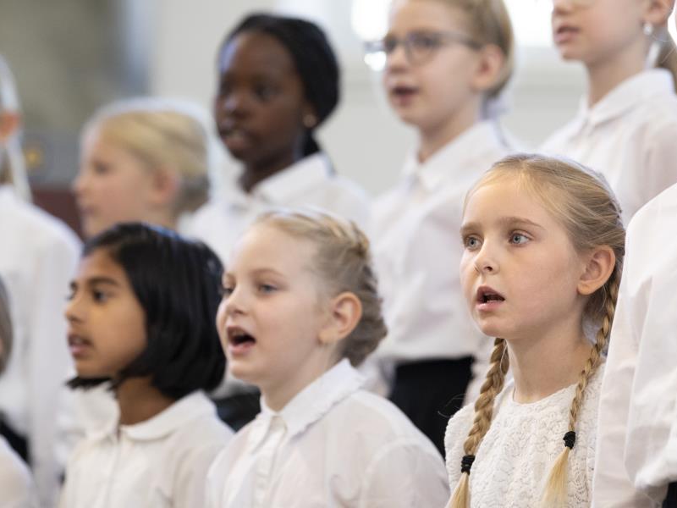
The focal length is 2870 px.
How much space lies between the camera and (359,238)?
500 cm

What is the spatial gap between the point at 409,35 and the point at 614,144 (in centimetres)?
110

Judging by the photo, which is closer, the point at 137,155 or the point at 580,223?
the point at 580,223

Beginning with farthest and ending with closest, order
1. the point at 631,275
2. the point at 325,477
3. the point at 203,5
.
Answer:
1. the point at 203,5
2. the point at 325,477
3. the point at 631,275

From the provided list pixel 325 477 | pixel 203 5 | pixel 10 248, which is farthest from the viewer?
pixel 203 5

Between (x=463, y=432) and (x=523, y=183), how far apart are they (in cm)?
44

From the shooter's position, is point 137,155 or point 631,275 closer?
point 631,275

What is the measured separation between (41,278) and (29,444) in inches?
17.3

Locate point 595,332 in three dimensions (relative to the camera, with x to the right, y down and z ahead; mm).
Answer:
(363, 110, 4053)

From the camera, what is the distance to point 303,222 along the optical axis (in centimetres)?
489

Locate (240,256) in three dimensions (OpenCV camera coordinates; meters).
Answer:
(-0.16, 0.00, 4.84)

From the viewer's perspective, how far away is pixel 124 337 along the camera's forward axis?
5.37 m

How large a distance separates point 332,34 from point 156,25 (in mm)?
727

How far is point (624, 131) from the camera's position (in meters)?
5.08

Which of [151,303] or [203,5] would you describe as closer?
[151,303]

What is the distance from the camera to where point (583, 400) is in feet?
12.6

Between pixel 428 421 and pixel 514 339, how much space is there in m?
1.60

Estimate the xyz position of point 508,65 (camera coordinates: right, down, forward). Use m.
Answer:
(0.36, -0.40, 6.17)

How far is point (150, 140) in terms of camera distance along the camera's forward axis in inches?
300

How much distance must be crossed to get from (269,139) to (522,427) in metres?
3.02

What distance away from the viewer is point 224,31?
10.2 m

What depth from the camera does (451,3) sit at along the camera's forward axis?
610 cm

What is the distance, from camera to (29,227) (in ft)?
24.0
